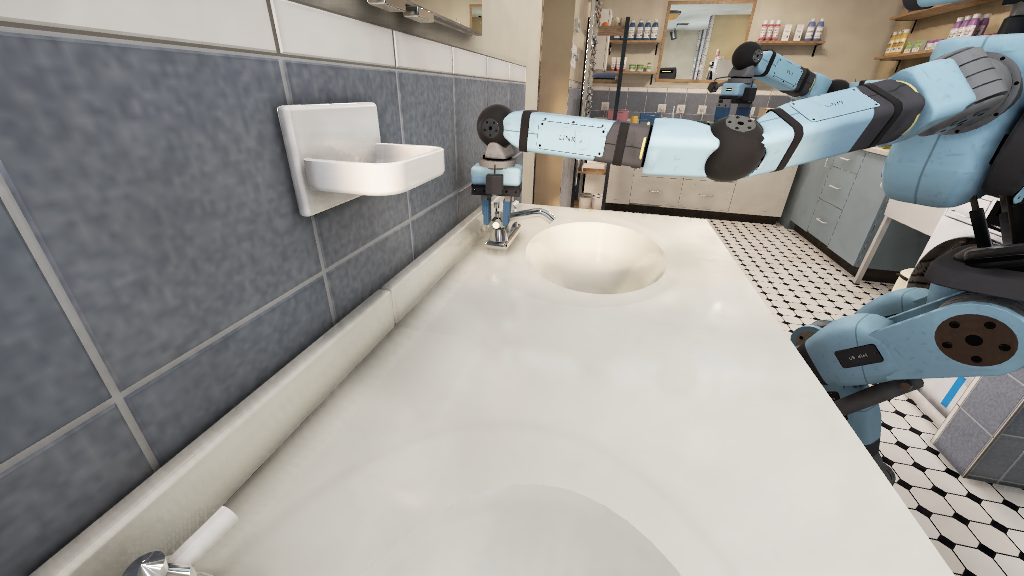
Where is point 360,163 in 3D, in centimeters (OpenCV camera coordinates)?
(-13.5, -11.1, 35.2)

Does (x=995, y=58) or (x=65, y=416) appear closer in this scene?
(x=65, y=416)

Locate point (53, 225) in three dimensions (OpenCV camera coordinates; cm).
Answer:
(-24.9, -3.4, 21.4)

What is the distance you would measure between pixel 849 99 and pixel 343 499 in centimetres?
88.9

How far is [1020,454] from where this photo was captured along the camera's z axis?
1.332m

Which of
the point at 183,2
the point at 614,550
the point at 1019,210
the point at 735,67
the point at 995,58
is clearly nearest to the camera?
the point at 183,2

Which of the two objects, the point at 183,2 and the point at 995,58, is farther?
the point at 995,58

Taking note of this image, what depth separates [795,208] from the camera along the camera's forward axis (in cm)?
391.6

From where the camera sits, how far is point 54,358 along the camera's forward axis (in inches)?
8.72

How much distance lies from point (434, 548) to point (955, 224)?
248.7 centimetres

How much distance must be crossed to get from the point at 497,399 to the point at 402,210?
31.7 cm

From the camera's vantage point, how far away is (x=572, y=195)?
3472mm

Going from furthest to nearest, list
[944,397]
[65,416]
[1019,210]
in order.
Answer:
[944,397] > [1019,210] > [65,416]

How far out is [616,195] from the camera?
4376 millimetres

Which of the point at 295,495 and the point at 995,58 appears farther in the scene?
the point at 995,58

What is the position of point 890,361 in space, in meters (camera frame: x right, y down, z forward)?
(0.855, 0.166, 0.889)

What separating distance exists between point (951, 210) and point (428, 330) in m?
2.395

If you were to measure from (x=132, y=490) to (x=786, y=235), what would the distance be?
4705 mm

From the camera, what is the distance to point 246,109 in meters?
0.317

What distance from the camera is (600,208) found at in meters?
3.589

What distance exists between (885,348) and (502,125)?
0.981 m

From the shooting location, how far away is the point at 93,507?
24.9 cm

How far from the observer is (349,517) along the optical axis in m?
0.320
